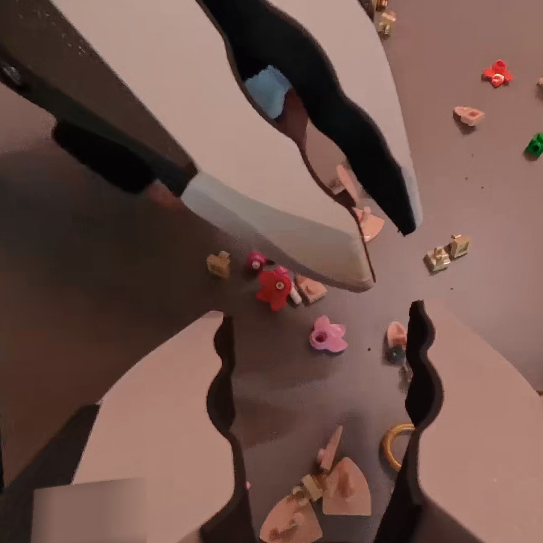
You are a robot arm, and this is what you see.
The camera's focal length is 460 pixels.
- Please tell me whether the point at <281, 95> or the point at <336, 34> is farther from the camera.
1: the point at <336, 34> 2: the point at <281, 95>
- 2
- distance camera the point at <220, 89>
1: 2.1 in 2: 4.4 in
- 2
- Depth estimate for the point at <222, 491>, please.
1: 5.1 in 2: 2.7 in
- 2
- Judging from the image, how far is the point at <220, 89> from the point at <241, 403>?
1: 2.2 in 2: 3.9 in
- 2
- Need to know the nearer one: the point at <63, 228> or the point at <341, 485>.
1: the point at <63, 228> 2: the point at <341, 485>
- 2
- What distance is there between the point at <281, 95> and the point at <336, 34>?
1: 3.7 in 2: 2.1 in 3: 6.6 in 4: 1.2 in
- 4
